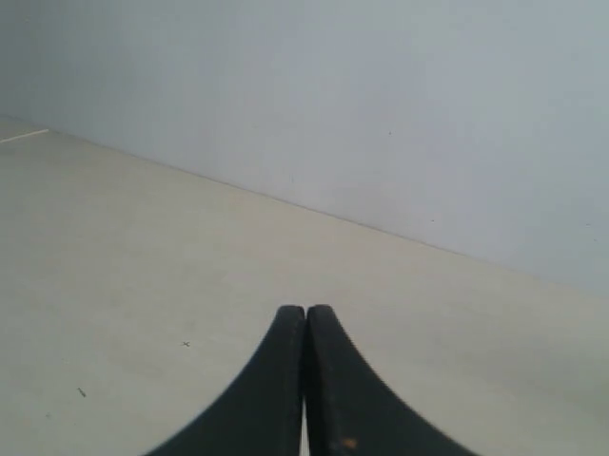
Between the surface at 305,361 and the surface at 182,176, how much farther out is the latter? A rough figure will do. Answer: Approx. 79cm
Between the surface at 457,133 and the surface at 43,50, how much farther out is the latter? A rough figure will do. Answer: Approx. 28cm
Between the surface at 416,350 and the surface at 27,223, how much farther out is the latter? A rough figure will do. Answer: Approx. 15cm
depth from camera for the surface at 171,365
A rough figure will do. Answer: Approx. 47cm
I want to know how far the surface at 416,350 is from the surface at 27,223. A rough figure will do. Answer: Approx. 56cm
